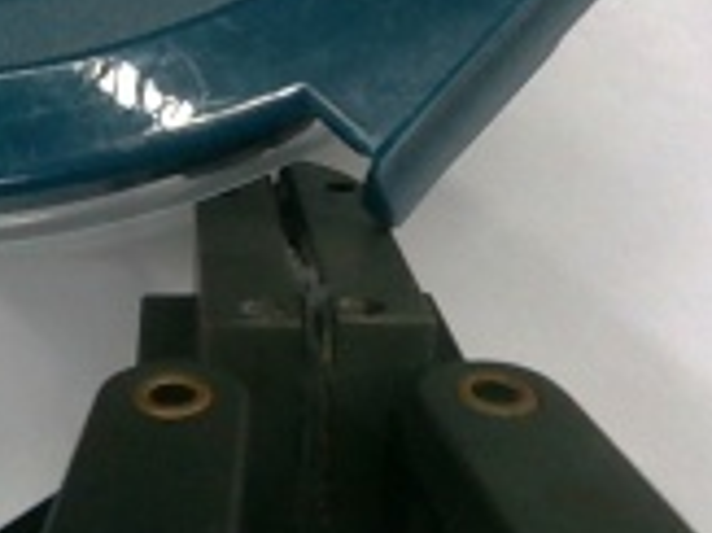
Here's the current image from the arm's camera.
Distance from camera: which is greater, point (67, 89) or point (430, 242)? Of the pair point (67, 89) and point (430, 242), the one farther out is point (430, 242).
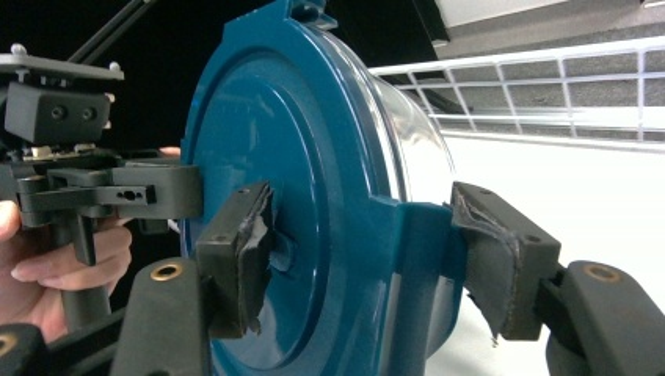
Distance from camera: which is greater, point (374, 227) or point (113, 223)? Of the pair point (374, 227) and point (113, 223), the one farther out is point (113, 223).
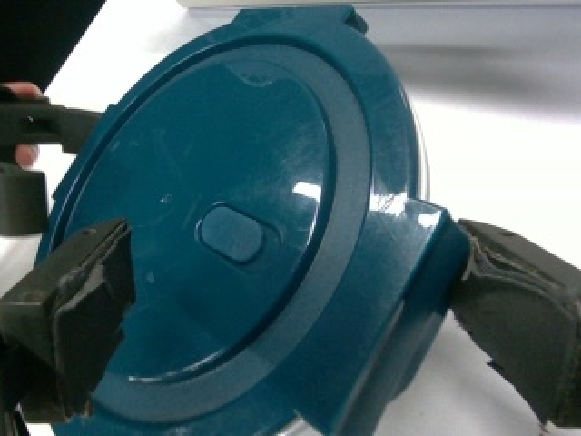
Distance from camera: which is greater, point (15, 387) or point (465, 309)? Of the pair point (15, 387) and point (465, 309), the one farther out is point (465, 309).
